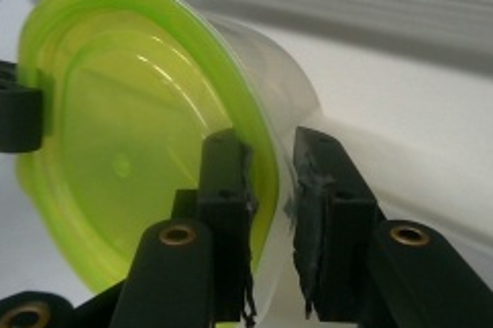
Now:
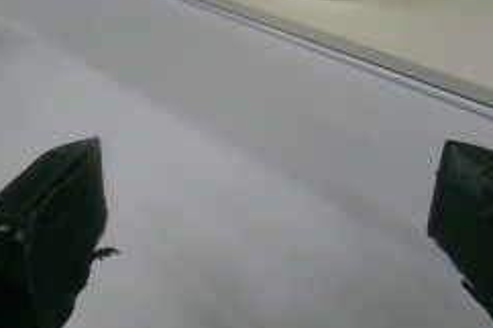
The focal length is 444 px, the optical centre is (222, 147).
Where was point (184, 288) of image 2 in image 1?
out of view
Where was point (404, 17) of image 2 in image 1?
[455, 149]
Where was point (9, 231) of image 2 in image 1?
on the gripper
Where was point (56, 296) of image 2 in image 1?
on the gripper
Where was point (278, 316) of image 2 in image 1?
out of view
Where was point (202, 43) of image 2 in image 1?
hidden
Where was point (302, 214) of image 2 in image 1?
out of view
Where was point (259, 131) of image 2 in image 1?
out of view
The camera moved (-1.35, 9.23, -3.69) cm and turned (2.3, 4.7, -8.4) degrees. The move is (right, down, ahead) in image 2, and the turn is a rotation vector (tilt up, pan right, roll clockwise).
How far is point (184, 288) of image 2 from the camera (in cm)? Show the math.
Match in image 1: out of view, so can't triangulate
Estimated depth ≈ 16.8 cm
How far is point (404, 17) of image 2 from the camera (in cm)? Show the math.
Match in image 1: (455, 149)
Lens distortion: small
Without the rotation = (455, 149) rotated by (-2.3, -4.7, 8.4) degrees = (407, 197)
Parallax in y = 197 - 17 = 180 px
Pixels from centre = 197 - 147 = 50 px
Depth = (focal length × move down - pixels from centre × move ahead) / parallax = (444 × 9.23 - 50 × (-3.69)) / 180 = (4098.12 - (-184.5)) / 180 = 4282.62 / 180 = 23.8 cm
